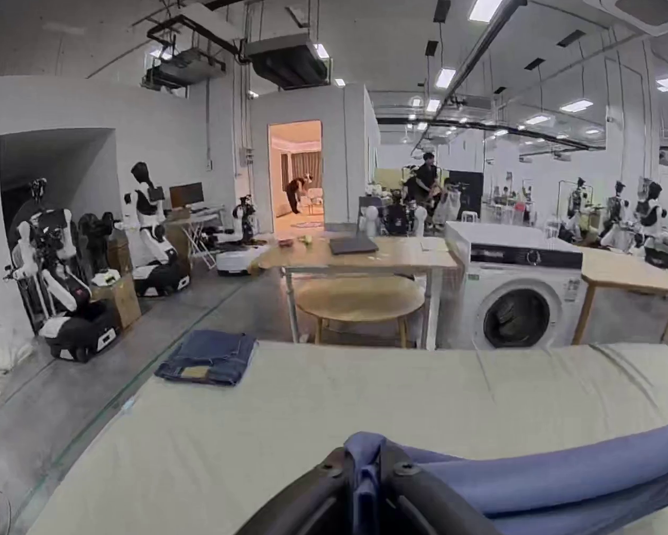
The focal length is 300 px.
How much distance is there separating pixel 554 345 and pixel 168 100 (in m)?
6.22

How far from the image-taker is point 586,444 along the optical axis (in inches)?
16.60

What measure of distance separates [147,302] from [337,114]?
15.580 feet

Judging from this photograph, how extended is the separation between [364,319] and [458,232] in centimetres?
61.9

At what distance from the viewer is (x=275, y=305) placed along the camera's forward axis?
2762 mm

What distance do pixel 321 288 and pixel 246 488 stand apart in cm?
147.0

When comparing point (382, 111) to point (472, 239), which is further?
point (382, 111)

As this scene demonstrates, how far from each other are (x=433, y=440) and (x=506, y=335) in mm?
967

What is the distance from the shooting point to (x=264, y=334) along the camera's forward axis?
7.255ft

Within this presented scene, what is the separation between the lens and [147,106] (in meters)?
4.01

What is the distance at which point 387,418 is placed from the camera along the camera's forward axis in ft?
1.99

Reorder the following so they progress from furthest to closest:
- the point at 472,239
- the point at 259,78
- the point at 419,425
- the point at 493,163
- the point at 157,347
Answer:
the point at 493,163, the point at 259,78, the point at 157,347, the point at 472,239, the point at 419,425

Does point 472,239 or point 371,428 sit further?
point 472,239

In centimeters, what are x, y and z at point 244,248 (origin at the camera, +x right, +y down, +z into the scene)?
(-114.0, -25.5, 375.1)

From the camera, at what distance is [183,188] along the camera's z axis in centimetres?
465.3

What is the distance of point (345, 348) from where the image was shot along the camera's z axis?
0.92m

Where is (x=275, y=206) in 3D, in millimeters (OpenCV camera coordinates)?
(-1304, -1392, 6663)

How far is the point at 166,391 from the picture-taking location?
0.70 m

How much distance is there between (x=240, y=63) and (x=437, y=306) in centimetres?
554.6

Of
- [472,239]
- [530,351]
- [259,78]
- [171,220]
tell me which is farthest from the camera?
[259,78]

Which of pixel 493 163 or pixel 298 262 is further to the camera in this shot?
pixel 493 163

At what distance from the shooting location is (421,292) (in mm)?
1739

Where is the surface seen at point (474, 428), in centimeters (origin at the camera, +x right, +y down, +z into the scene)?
(30.6, 34.6, 54.4)
